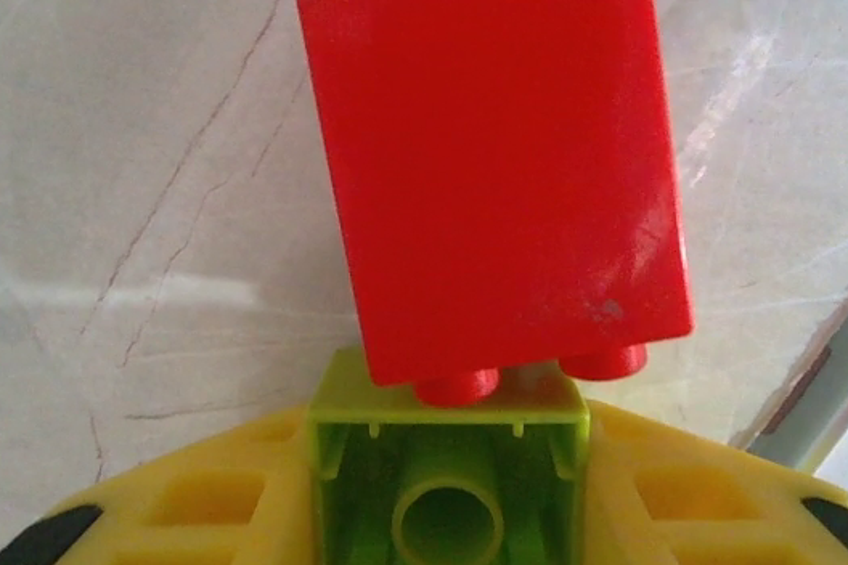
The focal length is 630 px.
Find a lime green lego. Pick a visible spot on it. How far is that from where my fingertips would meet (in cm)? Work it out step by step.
Where the fingertips would meet: at (447, 436), depth ≈ 9.3 cm
Lime green lego: at (463, 480), depth ≈ 7.2 cm
Forward = object depth - fingertip depth = 7.2 - 9.3 = -2.1 cm
Right of the fingertips ≈ 0.2 cm
Down from the fingertips ≈ -0.3 cm
Straight-line distance = sqrt(forward^2 + right^2 + down^2) = sqrt((-2.1)^2 + 0.2^2 + (-0.3)^2) = 2.1 cm
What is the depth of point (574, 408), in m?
0.071
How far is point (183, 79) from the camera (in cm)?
8.7
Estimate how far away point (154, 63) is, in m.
0.087
